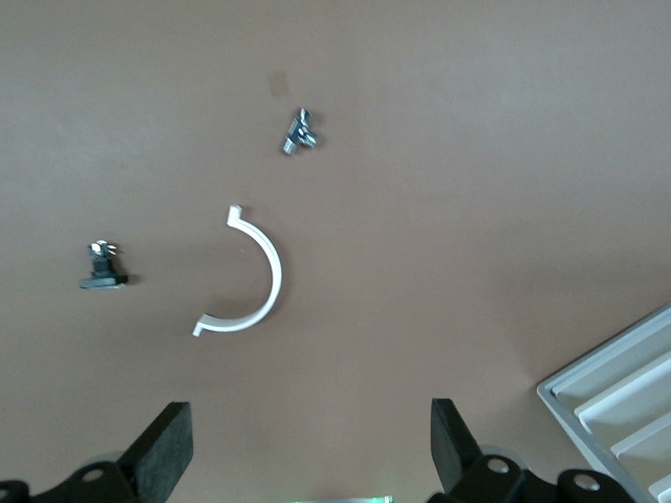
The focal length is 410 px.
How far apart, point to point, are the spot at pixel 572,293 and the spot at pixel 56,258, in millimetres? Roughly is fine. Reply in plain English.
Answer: Straight line: 739 mm.
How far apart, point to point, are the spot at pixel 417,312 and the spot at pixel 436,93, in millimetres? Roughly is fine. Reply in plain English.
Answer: Straight line: 298 mm.
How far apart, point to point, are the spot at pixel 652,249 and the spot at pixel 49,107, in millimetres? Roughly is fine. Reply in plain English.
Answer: Straight line: 836 mm.
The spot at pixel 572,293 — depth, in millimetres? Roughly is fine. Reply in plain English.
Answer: The depth is 578 mm.
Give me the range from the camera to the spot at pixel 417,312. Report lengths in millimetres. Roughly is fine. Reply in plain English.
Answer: It's 586 mm away.
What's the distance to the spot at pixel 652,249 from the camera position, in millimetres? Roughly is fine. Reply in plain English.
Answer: The spot at pixel 652,249 sits about 561 mm away.
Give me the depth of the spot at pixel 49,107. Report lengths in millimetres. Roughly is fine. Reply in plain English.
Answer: About 525 mm from the camera.
